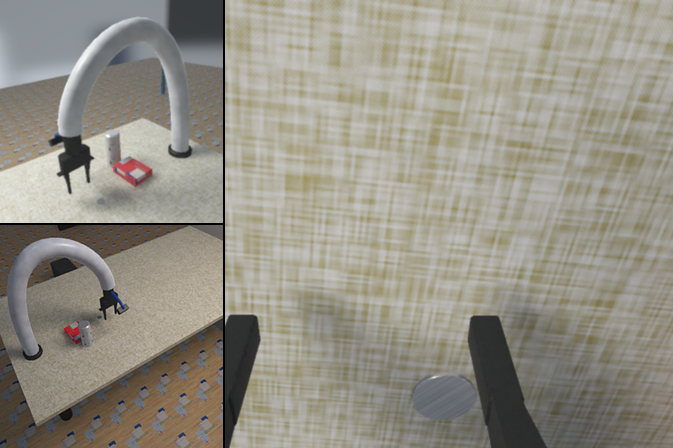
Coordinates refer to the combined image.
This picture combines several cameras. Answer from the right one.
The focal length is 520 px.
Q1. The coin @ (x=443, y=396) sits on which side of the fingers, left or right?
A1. right

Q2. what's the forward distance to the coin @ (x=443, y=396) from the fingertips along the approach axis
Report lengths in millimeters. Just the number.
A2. 30

